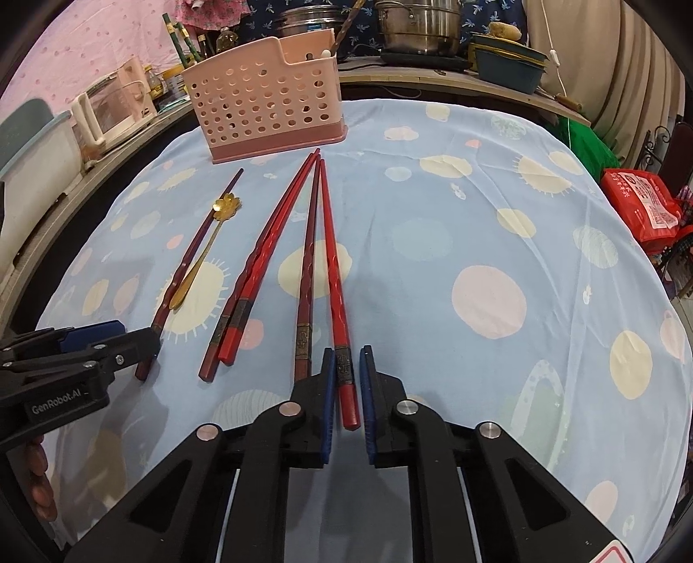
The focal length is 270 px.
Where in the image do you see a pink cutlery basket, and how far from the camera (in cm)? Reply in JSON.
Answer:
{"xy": [264, 103], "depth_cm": 23.7}

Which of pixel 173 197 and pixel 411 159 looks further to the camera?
pixel 173 197

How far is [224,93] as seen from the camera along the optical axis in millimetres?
224

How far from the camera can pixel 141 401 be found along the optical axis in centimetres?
11.9

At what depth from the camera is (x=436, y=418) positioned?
7.1 cm

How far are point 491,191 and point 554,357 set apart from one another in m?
0.15

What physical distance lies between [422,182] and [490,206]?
6.0 centimetres

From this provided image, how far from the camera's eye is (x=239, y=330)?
0.462 feet

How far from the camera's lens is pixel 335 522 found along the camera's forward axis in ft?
0.27

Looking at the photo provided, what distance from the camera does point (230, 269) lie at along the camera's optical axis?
174mm

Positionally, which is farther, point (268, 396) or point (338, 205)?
point (338, 205)

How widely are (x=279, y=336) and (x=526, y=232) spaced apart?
0.18m

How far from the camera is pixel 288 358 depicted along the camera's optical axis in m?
0.13

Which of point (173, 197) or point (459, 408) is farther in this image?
point (173, 197)

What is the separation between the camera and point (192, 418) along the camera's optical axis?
0.11 m

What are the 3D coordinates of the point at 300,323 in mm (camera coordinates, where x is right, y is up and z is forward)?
(-25, -17, 141)

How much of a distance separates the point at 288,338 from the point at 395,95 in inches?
28.00

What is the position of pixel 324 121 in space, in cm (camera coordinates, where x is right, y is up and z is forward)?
(-2.7, 19.3, 26.1)
